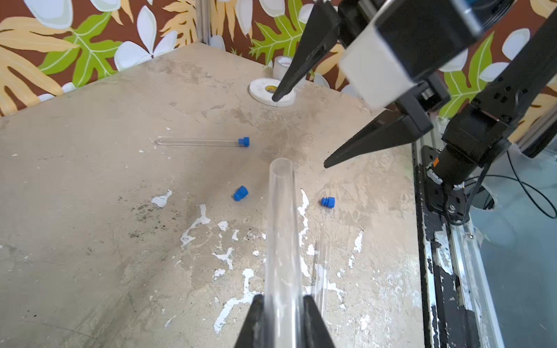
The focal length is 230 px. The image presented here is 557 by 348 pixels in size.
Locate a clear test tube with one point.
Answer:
[280, 224]

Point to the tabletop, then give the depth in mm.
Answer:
(59, 224), 291 mm

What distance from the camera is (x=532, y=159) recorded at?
60.4cm

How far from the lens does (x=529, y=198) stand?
48.7 centimetres

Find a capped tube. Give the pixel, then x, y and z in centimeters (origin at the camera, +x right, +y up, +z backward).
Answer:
(203, 141), at (-13.7, 5.5, -43.1)

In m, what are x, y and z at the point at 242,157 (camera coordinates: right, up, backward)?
(-0.066, 0.028, -0.429)

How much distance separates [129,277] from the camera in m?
0.26

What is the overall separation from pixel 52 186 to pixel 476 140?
63.6 centimetres

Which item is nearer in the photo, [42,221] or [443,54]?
[443,54]

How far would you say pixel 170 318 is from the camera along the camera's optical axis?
243 millimetres

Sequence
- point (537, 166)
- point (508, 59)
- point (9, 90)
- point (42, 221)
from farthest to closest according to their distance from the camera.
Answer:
1. point (537, 166)
2. point (508, 59)
3. point (9, 90)
4. point (42, 221)

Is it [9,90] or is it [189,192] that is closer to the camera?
[189,192]

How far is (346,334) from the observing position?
25.9 centimetres

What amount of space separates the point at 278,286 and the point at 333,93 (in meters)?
0.68

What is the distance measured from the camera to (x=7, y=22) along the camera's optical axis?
0.39 m

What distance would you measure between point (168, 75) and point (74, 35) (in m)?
0.18

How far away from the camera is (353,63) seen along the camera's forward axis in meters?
0.10

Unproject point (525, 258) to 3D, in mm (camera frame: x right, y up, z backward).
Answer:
(408, -130, -375)

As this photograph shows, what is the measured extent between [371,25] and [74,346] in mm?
329

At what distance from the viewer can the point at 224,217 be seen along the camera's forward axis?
0.34 metres
